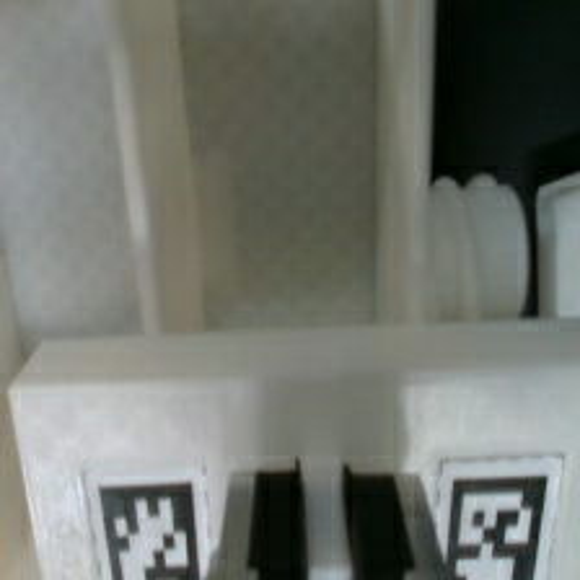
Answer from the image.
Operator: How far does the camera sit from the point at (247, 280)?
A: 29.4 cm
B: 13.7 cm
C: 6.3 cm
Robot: B
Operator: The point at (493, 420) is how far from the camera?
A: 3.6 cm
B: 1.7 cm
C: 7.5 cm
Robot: C
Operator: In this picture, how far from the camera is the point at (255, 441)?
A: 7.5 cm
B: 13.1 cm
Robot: A
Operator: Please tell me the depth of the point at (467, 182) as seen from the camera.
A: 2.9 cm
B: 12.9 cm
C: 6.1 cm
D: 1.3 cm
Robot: B
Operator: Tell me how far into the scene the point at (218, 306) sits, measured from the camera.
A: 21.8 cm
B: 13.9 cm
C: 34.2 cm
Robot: B
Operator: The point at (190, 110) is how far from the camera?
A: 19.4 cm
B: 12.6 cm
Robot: B
